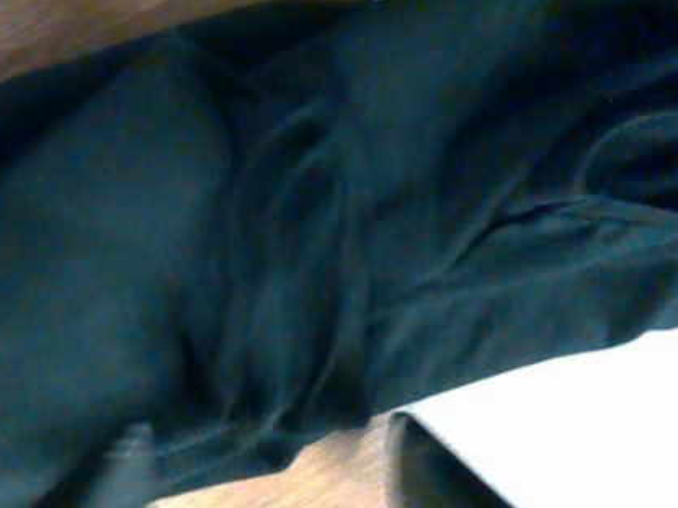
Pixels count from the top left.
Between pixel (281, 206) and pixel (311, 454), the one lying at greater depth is pixel (311, 454).
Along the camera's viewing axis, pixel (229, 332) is 184 mm out.
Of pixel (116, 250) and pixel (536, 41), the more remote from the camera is pixel (536, 41).
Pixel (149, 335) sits 166 mm from the camera.
